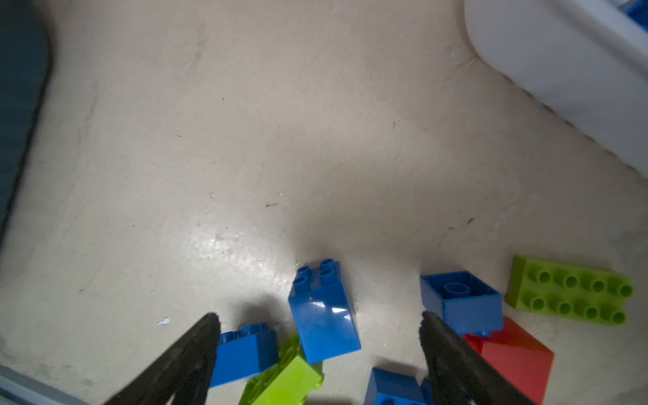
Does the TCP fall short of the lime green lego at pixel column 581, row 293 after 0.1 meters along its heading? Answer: nope
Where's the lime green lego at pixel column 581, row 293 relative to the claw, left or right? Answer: right
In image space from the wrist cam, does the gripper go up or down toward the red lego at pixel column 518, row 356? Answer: down
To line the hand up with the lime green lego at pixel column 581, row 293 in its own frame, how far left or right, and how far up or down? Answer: right 0.165 meters / down 0.025 meters
